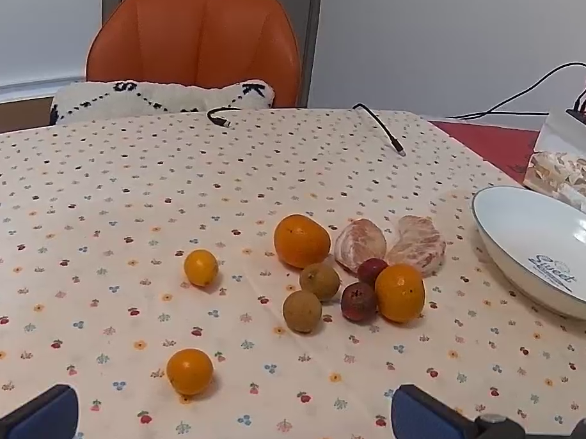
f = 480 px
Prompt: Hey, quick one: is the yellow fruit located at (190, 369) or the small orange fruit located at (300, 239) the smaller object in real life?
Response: The yellow fruit

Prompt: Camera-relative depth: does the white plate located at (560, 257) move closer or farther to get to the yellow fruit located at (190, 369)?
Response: Closer

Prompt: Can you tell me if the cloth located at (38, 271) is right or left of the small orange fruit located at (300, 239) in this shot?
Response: Left

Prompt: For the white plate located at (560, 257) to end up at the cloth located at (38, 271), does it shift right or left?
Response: Left

